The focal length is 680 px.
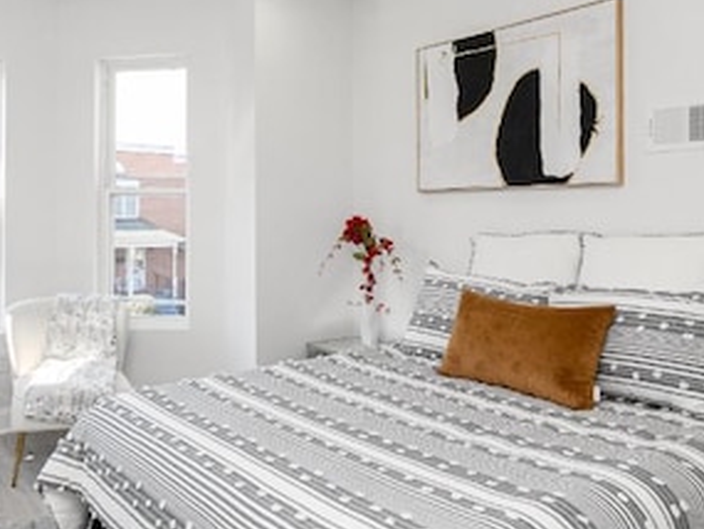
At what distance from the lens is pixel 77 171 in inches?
158

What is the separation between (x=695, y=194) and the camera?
9.57ft

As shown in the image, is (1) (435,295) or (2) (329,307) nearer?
(1) (435,295)

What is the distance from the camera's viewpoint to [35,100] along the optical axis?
3.90 meters

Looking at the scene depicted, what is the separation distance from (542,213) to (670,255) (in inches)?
26.9

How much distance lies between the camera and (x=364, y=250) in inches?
160

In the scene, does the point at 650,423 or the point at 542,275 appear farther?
the point at 542,275

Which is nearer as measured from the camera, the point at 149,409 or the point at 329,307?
the point at 149,409

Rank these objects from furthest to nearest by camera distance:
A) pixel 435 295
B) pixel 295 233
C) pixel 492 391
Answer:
pixel 295 233
pixel 435 295
pixel 492 391

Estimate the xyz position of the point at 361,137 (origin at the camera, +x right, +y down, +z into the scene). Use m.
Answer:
(0.03, -0.79, 4.17)

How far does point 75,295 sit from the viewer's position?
3753 millimetres

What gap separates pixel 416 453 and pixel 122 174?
2.91m

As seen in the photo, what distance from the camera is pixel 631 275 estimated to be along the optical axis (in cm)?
282

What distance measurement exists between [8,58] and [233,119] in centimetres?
145

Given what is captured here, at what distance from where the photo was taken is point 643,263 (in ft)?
9.26

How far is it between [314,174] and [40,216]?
5.70 ft

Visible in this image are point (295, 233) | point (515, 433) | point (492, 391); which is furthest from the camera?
point (295, 233)

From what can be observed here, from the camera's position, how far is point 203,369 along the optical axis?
4078 mm

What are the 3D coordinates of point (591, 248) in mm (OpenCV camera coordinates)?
(952, -82, 3018)

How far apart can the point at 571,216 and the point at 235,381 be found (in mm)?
1728

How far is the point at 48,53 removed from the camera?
3937mm

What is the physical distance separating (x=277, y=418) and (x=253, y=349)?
5.66 feet

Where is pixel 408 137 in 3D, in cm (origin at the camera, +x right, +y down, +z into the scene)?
(29, -73, 392)
